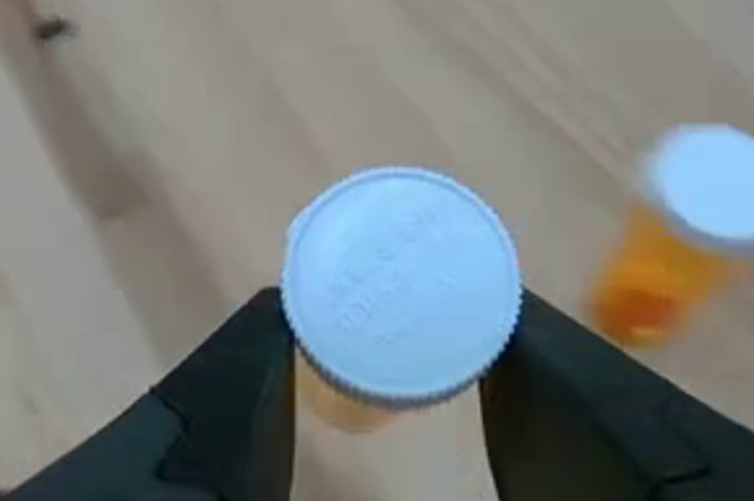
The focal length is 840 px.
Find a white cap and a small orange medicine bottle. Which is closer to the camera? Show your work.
White cap: at (403, 267), depth ≈ 9.1 cm
Small orange medicine bottle: at (716, 210), depth ≈ 15.7 cm
Compare the depths: 9.1 < 15.7
Closer: white cap
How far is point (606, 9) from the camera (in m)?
0.269
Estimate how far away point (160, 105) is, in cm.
25.4
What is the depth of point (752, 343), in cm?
20.9
